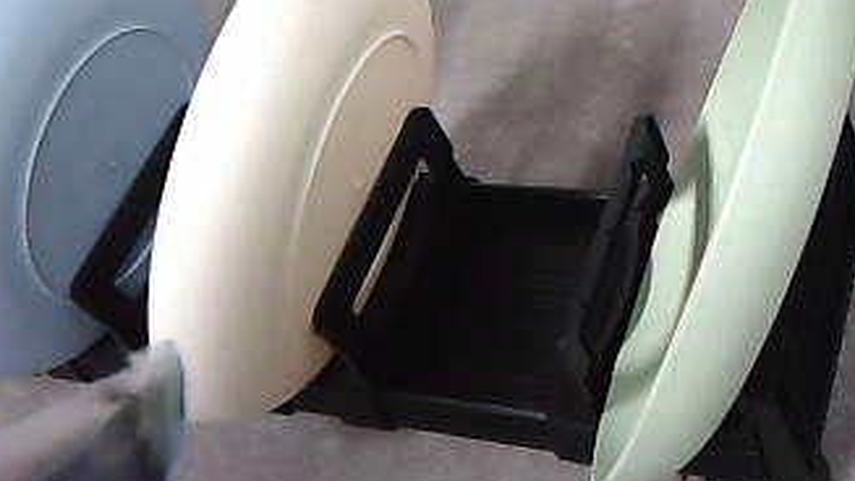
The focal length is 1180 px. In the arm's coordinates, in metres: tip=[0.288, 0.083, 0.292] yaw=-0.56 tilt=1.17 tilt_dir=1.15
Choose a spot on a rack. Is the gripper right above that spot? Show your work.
Rack: pixel (505, 296)
Spot straight below the gripper: below the picture
Gap right in the picture ≈ -0.110 m
Gap up in the picture ≈ 0.231 m
Picture right, in the arm's axes = (cos(yaw), sin(yaw)) = (cos(-0.56), sin(-0.56)) = (0.847, -0.531)
Picture up, in the arm's axes = (-sin(yaw), cos(yaw)) = (0.531, 0.847)
Move = gap right × picture right + gap up × picture up = -0.110 × (0.847, -0.531) + 0.231 × (0.531, 0.847) = (0.029, 0.254) m
Goal = tip + move = (0.288, 0.083) + (0.029, 0.254) = (0.317, 0.337) m
Distance to move = √(0.029² + 0.254²) = 0.256 m
Lined up (within 0.02 m)? 0.256 ≥ 0.02, so no
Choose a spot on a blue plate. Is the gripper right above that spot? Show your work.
Blue plate: pixel (32, 150)
Spot straight below the gripper: below the picture
Gap right in the picture ≈ -0.243 m
Gap up in the picture ≈ 0.223 m
Picture right, in the arm's axes = (cos(yaw), sin(yaw)) = (cos(-0.56), sin(-0.56)) = (0.847, -0.531)
Picture up, in the arm's axes = (-sin(yaw), cos(yaw)) = (0.531, 0.847)
Move = gap right × picture right + gap up × picture up = -0.243 × (0.847, -0.531) + 0.223 × (0.531, 0.847) = (-0.087, 0.318) m
Goal = tip + move = (0.288, 0.083) + (-0.087, 0.318) = (0.201, 0.401) m
Distance to move = √((-0.087)² + 0.318²) = 0.330 m
Lined up (within 0.02 m)? 0.330 ≥ 0.02, so no
